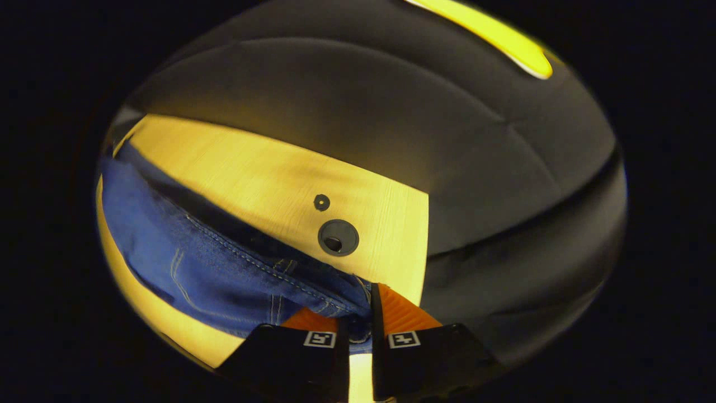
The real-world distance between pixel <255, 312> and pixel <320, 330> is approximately 86 mm.
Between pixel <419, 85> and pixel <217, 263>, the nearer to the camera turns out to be pixel <217, 263>.
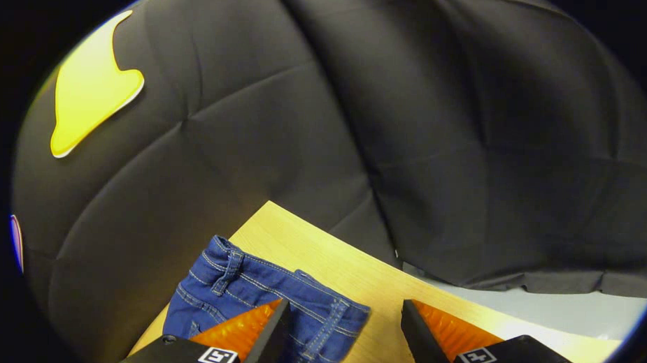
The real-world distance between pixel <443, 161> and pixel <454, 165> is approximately 19 mm.
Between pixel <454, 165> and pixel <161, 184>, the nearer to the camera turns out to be pixel <161, 184>.
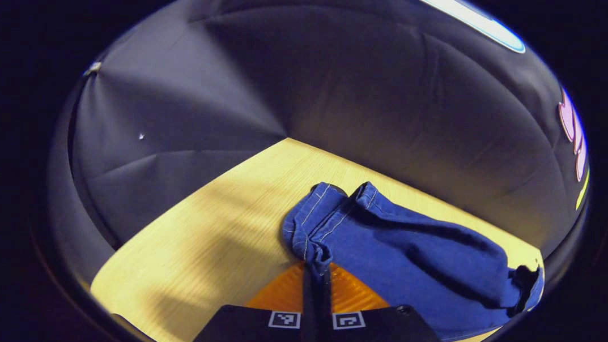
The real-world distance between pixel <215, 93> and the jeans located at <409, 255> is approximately 449 mm.
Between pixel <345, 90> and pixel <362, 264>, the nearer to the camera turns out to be pixel <362, 264>.
